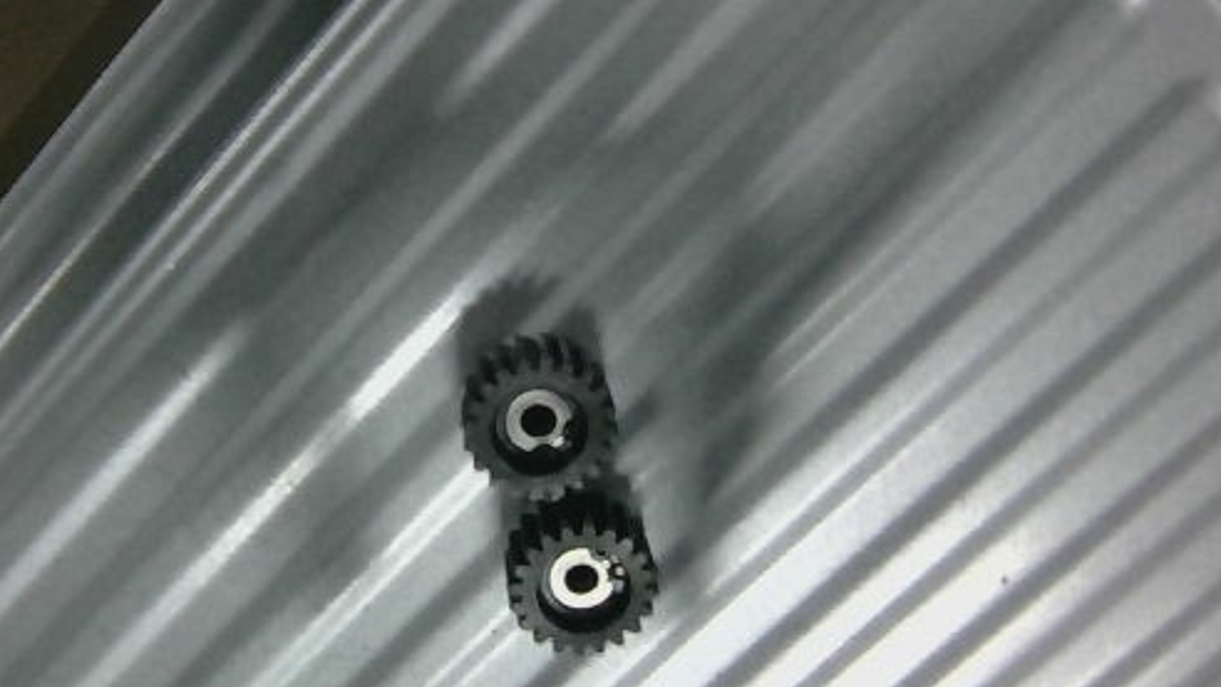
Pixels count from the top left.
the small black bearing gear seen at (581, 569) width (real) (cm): 2
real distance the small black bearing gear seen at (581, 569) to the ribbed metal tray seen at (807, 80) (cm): 7
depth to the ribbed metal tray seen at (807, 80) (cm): 15
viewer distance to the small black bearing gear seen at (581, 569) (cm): 17
